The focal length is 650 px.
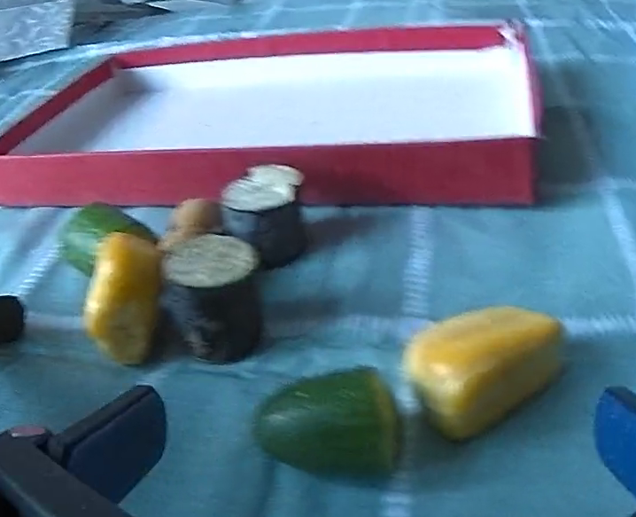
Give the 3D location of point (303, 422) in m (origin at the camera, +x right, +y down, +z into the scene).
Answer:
(-0.004, 0.045, 0.179)

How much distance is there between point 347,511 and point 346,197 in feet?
0.537

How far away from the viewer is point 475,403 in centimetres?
18.1

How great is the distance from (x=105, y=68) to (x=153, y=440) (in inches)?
16.80

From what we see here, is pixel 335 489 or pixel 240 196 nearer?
pixel 335 489

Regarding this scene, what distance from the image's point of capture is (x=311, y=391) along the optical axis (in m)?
0.183

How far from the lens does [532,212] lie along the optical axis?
292 mm

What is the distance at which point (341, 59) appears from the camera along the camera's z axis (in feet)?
1.493

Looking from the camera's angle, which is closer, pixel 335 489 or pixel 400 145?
pixel 335 489

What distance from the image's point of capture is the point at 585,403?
7.66 inches

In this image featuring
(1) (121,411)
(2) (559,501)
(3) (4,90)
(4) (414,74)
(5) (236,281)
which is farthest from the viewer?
(3) (4,90)

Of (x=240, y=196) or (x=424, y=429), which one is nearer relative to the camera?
(x=424, y=429)

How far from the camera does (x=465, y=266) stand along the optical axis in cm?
26.5

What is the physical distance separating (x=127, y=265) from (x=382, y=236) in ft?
0.375

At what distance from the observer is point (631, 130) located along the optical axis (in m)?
0.350

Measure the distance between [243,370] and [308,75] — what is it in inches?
11.29

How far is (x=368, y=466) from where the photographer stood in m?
0.176

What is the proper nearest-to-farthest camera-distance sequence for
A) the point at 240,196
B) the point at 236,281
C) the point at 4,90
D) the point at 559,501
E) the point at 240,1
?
the point at 559,501, the point at 236,281, the point at 240,196, the point at 4,90, the point at 240,1

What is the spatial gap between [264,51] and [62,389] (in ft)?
1.039

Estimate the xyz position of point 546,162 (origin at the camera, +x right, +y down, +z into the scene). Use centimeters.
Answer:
(11.9, -5.0, 32.9)

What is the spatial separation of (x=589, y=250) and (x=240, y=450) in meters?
0.165

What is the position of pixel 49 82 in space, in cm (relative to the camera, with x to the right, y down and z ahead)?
(-26.2, -16.6, 58.6)

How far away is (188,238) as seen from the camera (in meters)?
0.269
